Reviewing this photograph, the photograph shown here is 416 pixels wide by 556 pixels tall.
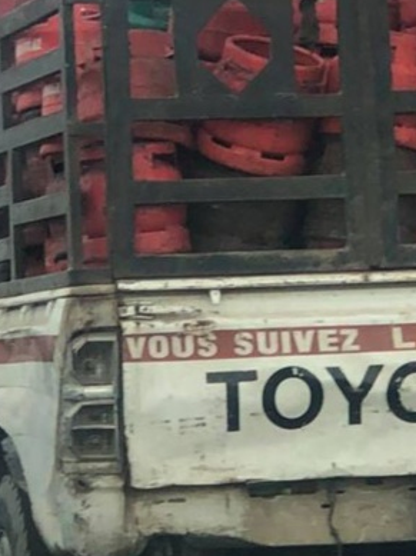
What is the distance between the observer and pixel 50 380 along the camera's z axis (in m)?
6.42

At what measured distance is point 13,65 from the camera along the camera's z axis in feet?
23.1

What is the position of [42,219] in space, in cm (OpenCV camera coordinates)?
(-50, -18, 679)

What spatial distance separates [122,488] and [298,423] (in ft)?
1.74

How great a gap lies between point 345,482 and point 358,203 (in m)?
0.81

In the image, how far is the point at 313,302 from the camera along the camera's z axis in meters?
6.44

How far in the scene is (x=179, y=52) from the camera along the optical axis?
6.48 metres

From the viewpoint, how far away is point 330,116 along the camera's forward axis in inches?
257

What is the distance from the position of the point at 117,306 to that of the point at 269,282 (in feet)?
1.44

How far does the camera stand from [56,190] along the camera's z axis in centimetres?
681

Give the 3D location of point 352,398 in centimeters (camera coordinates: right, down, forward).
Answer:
(41, 34, 641)

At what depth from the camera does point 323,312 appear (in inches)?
253

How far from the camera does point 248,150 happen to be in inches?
260

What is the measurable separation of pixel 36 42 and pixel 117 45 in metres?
0.49

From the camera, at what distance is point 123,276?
6.39 meters

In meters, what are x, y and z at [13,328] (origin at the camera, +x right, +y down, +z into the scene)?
(-0.60, 0.15, 6.91)

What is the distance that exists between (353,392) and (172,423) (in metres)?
0.53

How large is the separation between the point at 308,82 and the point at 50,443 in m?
1.32
